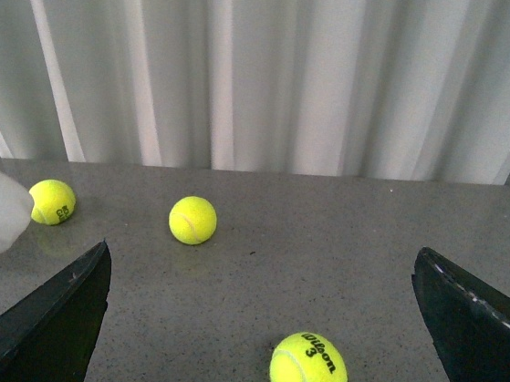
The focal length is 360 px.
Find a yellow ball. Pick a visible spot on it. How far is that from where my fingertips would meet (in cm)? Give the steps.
Where the fingertips would meet: at (255, 255), depth ≈ 10.0 cm
Yellow ball: at (306, 361), depth ≈ 30.3 cm
Ahead = object depth − fingertip depth = 30.3 − 10.0 = 20.3 cm
Right of the fingertips ≈ 5.9 cm
Down from the fingertips ≈ 13.5 cm
Distance = √(ahead² + right² + down²) = √(20.3² + 5.9² + 13.5²) = 25.1 cm
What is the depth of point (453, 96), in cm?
62.9
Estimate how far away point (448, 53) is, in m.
0.572
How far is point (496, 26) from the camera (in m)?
0.572
